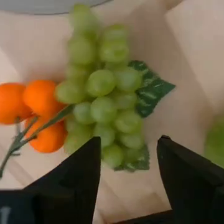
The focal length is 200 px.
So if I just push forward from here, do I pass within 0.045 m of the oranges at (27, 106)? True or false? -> False
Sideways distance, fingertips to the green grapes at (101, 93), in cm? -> 1.9 to the left
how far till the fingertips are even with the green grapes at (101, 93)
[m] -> 0.039
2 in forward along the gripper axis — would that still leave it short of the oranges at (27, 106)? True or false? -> True
